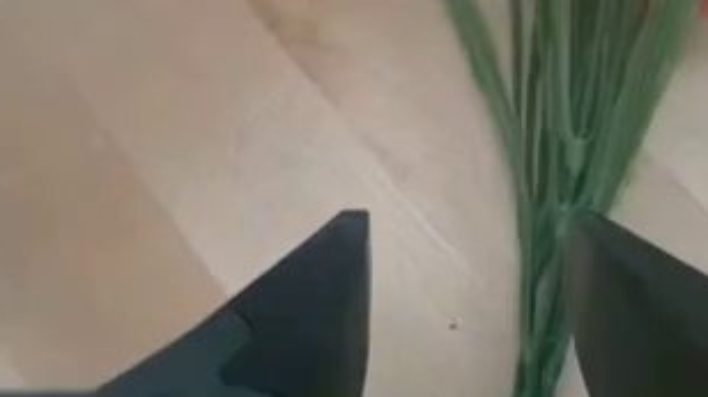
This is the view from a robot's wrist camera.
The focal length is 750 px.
the stems seen at (536,391) depth from viewpoint: 16.3 cm
pixel (518,154) distance from lens: 17.4 cm
depth order pixel (635,322) vs pixel (419,336) - farther: Pixel (419,336)
pixel (106,216) distance to camera: 18.3 cm
pixel (175,260) depth value: 18.0 cm
